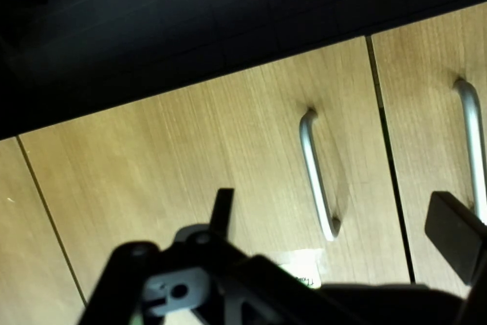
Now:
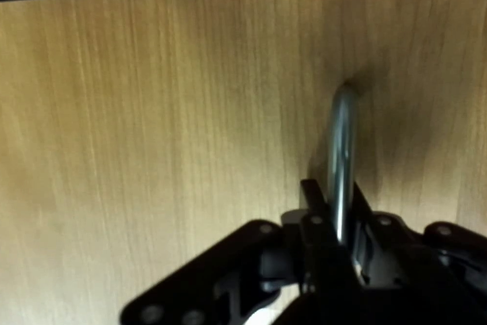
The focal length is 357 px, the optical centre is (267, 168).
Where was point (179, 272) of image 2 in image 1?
on the gripper
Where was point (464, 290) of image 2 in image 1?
on the gripper
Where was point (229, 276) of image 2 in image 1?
on the gripper
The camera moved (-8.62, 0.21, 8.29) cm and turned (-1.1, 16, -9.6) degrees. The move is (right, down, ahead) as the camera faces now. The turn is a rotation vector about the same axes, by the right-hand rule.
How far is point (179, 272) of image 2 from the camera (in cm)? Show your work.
Same point in image 1: it moves with the camera, so can't triangulate
Depth ≈ 9.9 cm
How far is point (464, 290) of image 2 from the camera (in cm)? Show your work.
Same point in image 1: it moves with the camera, so can't triangulate
Depth ≈ 8.7 cm
